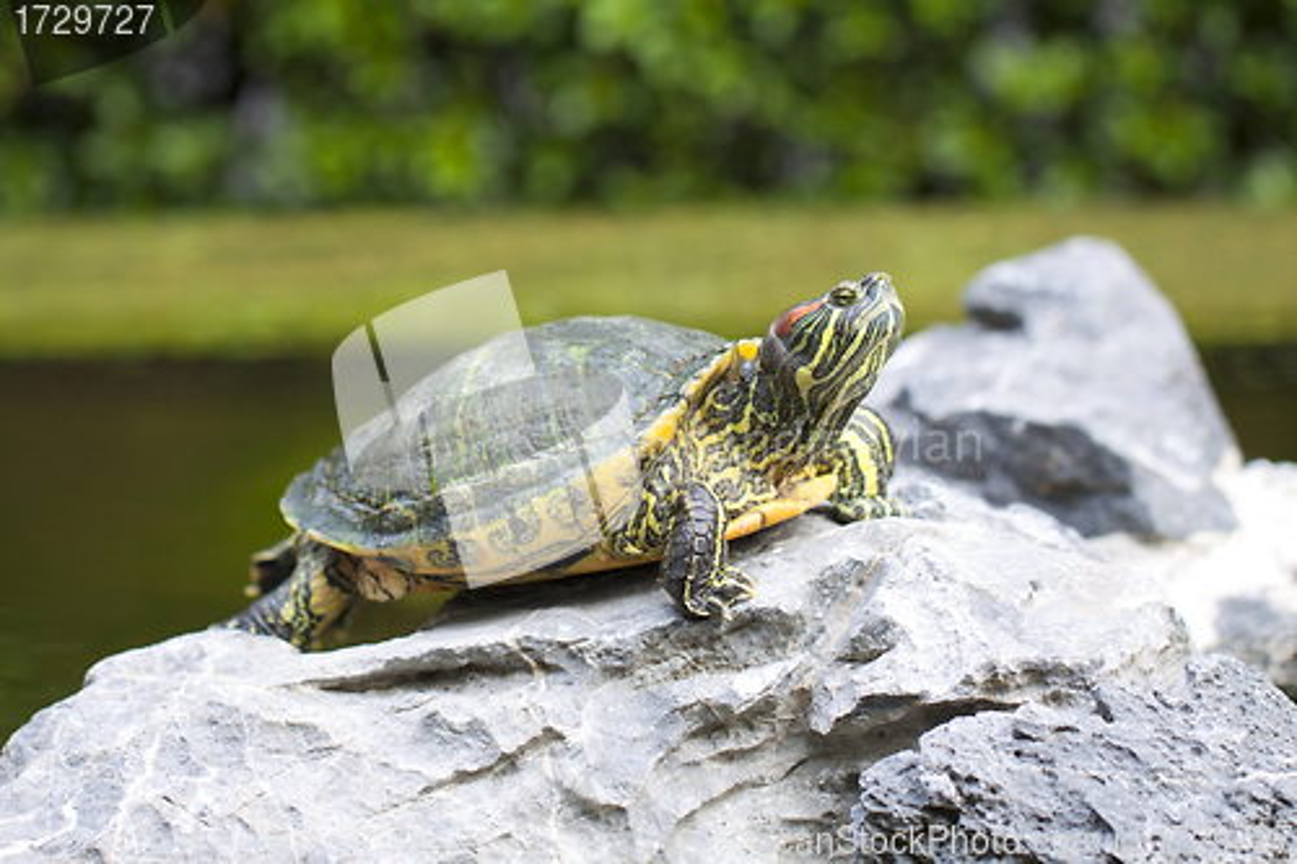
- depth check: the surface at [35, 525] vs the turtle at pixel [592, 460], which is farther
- The surface at [35, 525] is farther.
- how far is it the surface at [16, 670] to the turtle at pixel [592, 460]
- Straight line: 25.6 cm.
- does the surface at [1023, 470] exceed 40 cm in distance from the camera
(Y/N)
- Y
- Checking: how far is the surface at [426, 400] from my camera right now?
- Looks like 75.5 cm.
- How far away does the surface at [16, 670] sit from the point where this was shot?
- 77.3 cm.
